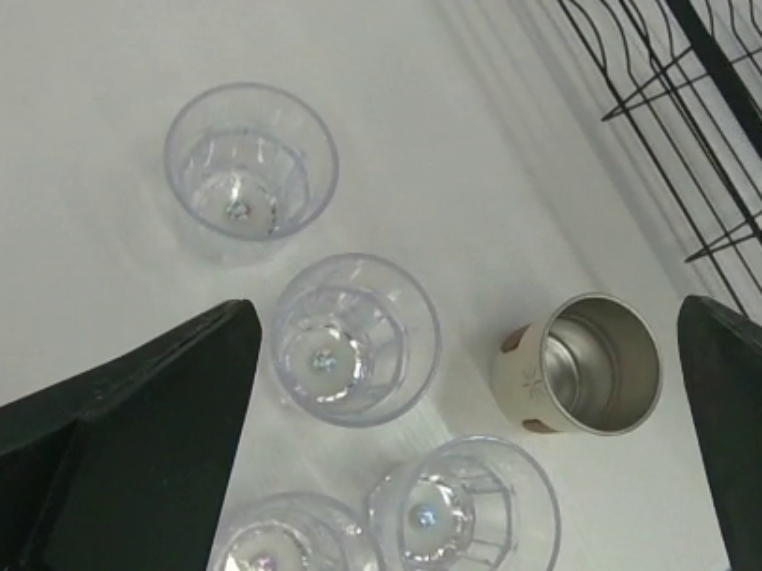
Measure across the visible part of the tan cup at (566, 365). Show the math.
Actual size ≈ 9.7 cm
Opposite edges: (495, 365), (659, 365)
Size in pixels = 659 - 495 = 164 px
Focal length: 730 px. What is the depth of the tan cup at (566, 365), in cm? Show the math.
Distance = focal length · actual size / size in pixels = 730 · 9.7 / 164 = 43.2 cm
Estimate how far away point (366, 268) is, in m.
0.44
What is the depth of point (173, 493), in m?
0.11
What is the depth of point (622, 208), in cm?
53.8
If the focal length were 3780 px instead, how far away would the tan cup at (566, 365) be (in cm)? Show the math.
Distance = focal length · actual size / size in pixels = 3780 · 9.7 / 164 = 223.6 cm
